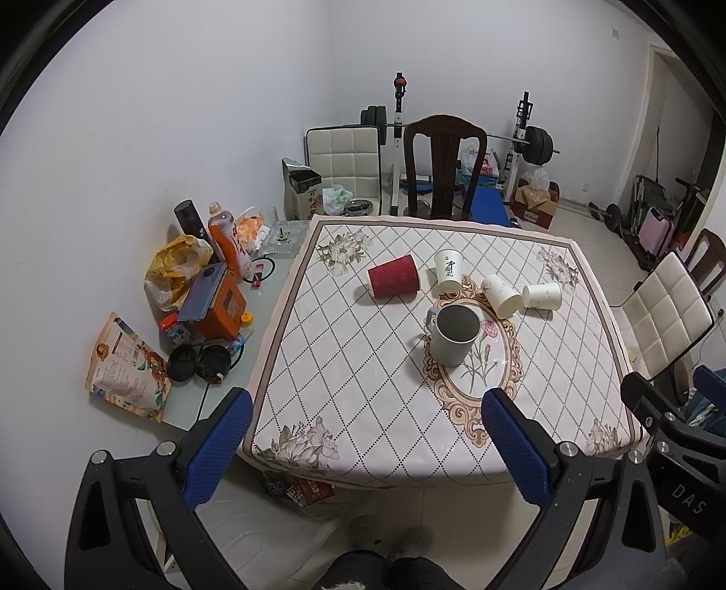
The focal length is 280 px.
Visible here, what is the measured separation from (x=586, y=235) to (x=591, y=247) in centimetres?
18.5

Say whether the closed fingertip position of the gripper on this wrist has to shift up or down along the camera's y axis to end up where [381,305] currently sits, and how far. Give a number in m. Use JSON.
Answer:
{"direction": "up", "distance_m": 0.036}

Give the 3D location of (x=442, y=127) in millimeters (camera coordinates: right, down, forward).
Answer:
(362, -846, 1081)

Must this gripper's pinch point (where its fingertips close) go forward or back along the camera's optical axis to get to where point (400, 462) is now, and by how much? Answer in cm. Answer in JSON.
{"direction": "forward", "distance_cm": 27.9}

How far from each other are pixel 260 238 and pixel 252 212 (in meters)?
0.11

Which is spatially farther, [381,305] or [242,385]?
[381,305]

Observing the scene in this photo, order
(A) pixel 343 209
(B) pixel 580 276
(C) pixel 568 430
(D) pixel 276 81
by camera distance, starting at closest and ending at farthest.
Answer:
1. (C) pixel 568 430
2. (B) pixel 580 276
3. (D) pixel 276 81
4. (A) pixel 343 209

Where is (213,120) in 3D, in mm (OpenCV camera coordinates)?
(-445, -546, 589)

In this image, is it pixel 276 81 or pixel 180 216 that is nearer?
pixel 180 216

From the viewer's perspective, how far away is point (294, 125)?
114.6 centimetres

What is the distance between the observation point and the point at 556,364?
0.50 metres

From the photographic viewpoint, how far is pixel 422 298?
0.63 metres

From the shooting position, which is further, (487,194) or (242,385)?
(487,194)

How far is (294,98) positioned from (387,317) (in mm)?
1220

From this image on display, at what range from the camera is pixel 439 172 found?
1235 millimetres

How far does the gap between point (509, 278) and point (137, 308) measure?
2.954ft

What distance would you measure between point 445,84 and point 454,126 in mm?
1027

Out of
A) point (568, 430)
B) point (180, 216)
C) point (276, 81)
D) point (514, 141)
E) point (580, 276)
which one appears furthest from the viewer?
point (514, 141)

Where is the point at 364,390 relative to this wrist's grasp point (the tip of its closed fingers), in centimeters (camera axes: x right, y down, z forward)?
(-0.2, 12.1, 36.8)

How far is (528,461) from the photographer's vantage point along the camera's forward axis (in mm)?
69

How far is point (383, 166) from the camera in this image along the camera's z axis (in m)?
2.31

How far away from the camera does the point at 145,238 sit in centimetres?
46.0

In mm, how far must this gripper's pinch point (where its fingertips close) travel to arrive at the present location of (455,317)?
395

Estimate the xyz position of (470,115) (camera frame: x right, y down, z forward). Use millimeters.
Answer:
(855, -1561, 1757)

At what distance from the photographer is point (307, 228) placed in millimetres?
812

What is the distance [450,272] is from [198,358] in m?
0.60

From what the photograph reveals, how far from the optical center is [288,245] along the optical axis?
2.518 ft
